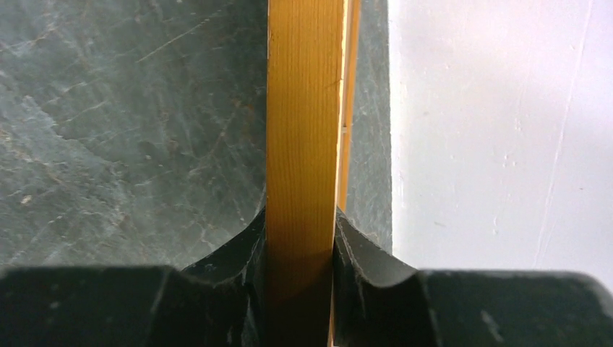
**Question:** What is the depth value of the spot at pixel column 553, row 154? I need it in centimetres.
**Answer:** 43.4 centimetres.

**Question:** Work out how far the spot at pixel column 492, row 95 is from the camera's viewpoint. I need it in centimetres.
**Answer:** 45.4 centimetres.

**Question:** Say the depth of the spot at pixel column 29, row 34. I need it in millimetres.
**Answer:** 173 millimetres.

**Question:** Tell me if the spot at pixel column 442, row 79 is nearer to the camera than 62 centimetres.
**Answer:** Yep.

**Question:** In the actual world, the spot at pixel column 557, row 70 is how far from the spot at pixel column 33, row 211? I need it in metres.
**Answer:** 0.554 metres.

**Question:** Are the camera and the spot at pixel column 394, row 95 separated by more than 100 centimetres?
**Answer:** Nope.

